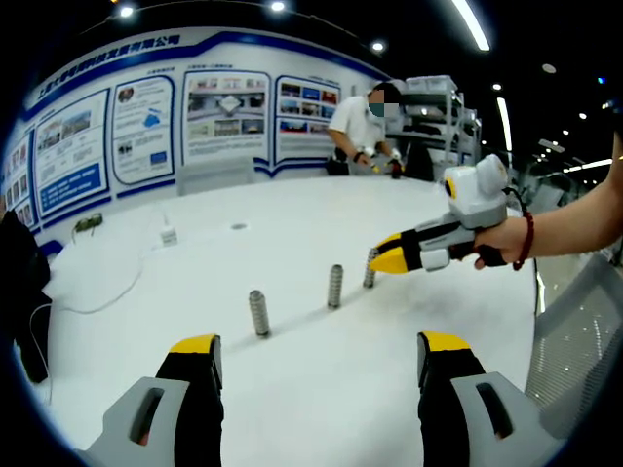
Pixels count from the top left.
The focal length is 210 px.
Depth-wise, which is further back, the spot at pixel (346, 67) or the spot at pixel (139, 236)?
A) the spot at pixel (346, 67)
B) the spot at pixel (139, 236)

A

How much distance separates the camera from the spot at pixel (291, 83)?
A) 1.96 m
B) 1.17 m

A

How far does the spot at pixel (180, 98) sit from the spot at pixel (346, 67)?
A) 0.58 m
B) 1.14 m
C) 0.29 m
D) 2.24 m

D

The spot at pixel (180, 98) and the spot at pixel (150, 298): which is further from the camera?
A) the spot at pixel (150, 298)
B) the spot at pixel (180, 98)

B

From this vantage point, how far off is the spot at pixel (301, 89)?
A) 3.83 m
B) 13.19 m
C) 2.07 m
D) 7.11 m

C

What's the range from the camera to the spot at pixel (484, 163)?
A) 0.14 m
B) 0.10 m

A

